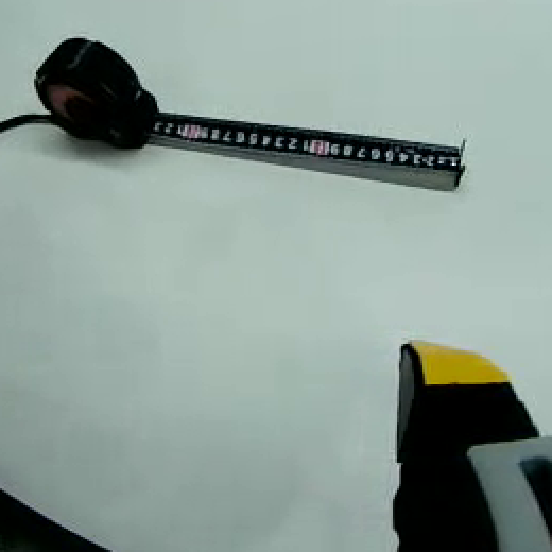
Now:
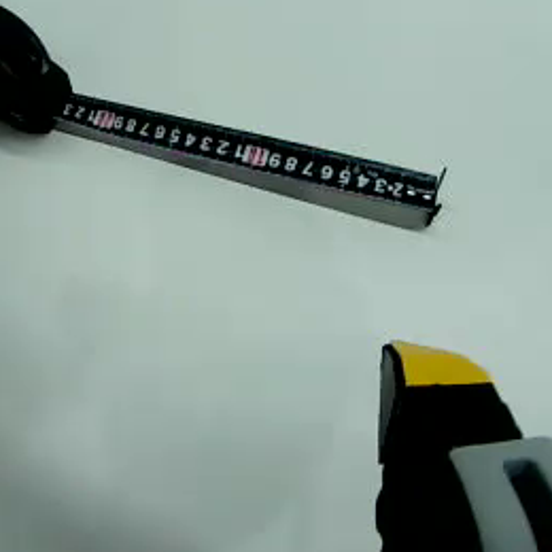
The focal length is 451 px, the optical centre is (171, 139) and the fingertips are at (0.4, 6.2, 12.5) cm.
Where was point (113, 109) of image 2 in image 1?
[198, 122]
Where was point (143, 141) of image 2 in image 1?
[226, 145]
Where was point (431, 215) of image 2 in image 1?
[457, 178]
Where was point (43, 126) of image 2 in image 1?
[137, 141]
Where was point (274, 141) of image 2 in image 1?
[333, 134]
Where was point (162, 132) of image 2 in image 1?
[242, 137]
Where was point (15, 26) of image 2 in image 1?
[113, 58]
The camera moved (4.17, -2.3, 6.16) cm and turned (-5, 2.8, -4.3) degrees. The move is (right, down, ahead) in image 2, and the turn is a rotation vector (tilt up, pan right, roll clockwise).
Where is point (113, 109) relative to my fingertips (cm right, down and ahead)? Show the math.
Same point in image 1: (198, 122)
Lens distortion: small
With the camera's turn undone = (198, 122) rotated by (5, -2.8, 4.3) degrees = (179, 84)
Parallax in x = 179 - 113 = 66 px
Pixels from centre = 179 - 171 = 8 px
Depth = (focal length × move right - pixels from centre × move ahead) / parallax = (451 × 4.17 - 8 × 6.16) / 66 = (1880.67 - 49.28) / 66 = 1831.39 / 66 = 27.7 cm
Right of the camera = (x - centre x) × depth / focal length = (113 - 171) × 27.7 / 451 = -3.6 cm
Down from the camera = (y - centre y) × depth / focal length = (109 - 139) × 27.7 / 451 = -1.8 cm
Offset = (right, down, depth) - fingertips = (-3.6, -1.8, 27.7) - (0.4, 6.2, 12.5) = (-4.0, -8.0, 15.2) cm
Between the fingers? no
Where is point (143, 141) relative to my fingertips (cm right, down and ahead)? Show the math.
Same point in image 1: (226, 145)
Lens distortion: small
With the camera's turn undone = (226, 145) rotated by (5, -2.8, 4.3) degrees = (205, 109)
Parallax in x = 205 - 143 = 62 px
Pixels from centre = 205 - 171 = 34 px
Depth = (focal length × move right - pixels from centre × move ahead) / parallax = (451 × 4.17 - 34 × 6.16) / 62 = (1880.67 - 209.44) / 62 = 1671.23 / 62 = 27.0 cm
Right of the camera = (x - centre x) × depth / focal length = (143 - 171) × 27.0 / 451 = -1.7 cm
Down from the camera = (y - centre y) × depth / focal length = (141 - 139) × 27.0 / 451 = 0.1 cm
Offset = (right, down, depth) - fingertips = (-1.7, 0.1, 27.0) - (0.4, 6.2, 12.5) = (-2.1, -6.1, 14.5) cm
Between the fingers? no
